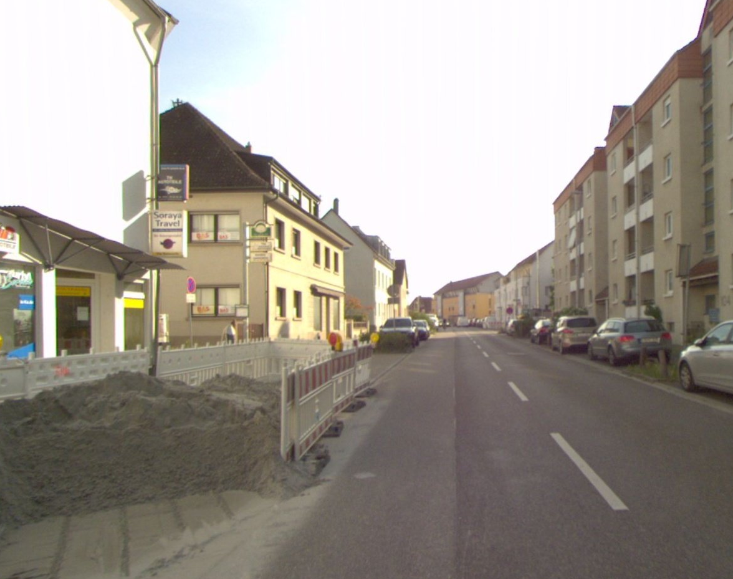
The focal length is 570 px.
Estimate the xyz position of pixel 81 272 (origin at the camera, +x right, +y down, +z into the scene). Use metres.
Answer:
(-5.76, -0.29, 13.16)

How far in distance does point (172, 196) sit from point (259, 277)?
10.2 m

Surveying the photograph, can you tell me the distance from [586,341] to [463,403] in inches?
509

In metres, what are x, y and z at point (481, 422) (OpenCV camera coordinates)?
(1.87, 2.11, 8.70)

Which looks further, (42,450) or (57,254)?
(57,254)

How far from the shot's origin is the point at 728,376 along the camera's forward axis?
330 inches

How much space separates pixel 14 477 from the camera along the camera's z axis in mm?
5188

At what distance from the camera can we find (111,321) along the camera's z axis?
14205mm

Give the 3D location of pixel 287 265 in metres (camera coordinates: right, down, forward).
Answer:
(-3.50, -1.06, 28.56)

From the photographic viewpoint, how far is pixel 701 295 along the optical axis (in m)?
23.3

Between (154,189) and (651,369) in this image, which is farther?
(154,189)

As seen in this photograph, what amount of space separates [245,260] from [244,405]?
15740 millimetres

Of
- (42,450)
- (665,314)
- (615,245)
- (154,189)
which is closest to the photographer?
(42,450)

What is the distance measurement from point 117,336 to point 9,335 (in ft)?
6.40

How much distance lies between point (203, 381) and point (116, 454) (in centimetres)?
420

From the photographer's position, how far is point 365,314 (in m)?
51.9

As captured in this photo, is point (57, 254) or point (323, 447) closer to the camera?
point (323, 447)

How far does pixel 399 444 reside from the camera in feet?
25.1

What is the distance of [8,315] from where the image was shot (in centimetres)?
1330

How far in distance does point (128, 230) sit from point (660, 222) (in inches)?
915

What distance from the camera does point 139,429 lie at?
5.80 m

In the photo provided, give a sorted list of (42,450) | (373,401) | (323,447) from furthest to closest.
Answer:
(373,401), (323,447), (42,450)

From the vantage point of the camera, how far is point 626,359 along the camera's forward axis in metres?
15.5
